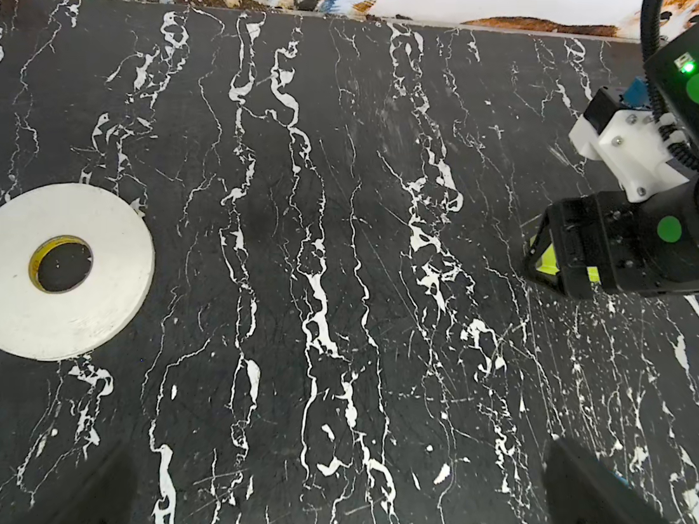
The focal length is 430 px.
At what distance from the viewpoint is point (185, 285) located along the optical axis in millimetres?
321

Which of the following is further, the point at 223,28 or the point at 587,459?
the point at 223,28

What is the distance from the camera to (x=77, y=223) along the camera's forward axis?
31.0cm

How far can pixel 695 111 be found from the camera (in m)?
0.191

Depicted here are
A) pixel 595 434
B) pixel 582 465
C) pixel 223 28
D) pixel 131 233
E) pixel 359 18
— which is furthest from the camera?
pixel 359 18

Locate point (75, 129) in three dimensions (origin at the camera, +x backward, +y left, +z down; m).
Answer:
(-0.342, 0.228, -0.104)

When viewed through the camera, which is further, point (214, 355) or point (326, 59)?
point (326, 59)

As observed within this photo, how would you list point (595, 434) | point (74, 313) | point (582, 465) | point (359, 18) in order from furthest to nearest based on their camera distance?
point (359, 18) > point (595, 434) > point (74, 313) > point (582, 465)

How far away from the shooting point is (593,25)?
0.508 m

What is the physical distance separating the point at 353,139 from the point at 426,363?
19.4cm

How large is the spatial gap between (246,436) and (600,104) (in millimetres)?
319

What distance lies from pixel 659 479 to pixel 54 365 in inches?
17.59

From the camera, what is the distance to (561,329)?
36.7cm

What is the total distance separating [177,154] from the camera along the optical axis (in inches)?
13.85

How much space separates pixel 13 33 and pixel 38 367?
0.926ft

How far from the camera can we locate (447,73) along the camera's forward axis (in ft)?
1.431

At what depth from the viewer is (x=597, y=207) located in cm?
27.3

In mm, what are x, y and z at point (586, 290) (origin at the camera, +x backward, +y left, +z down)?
(-280, -153, 16)

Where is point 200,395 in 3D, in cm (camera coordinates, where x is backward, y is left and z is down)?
(-30.1, 10.3, 8.5)

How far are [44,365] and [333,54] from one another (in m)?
0.348

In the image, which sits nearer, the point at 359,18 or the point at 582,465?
the point at 582,465

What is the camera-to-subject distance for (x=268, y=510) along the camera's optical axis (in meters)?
0.288

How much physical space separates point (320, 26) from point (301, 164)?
15.9cm
